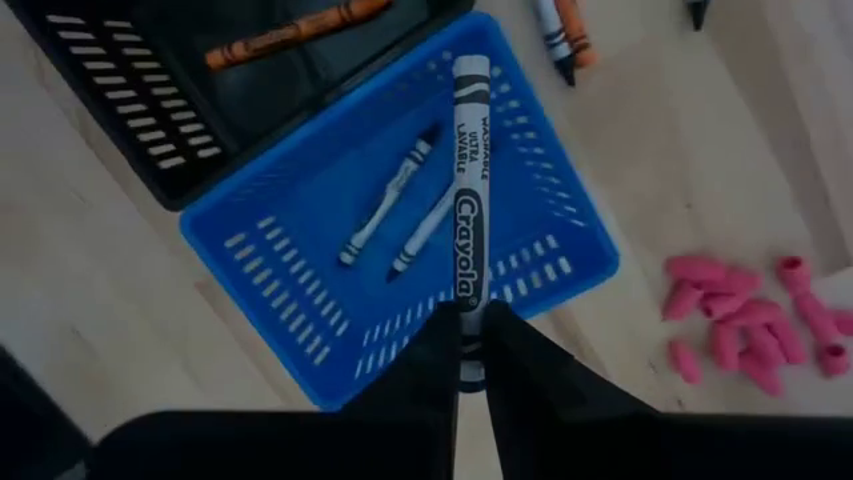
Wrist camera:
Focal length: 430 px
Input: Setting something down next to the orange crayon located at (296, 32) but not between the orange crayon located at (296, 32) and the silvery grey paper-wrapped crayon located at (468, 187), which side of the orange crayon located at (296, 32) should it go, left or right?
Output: Left.
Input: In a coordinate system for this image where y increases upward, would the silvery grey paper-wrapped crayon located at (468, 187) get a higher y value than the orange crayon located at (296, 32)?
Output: No.
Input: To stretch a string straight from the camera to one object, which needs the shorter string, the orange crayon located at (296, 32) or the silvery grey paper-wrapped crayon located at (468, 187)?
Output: The silvery grey paper-wrapped crayon.
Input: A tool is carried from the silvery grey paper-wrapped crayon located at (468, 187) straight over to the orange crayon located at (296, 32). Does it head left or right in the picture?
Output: Left.
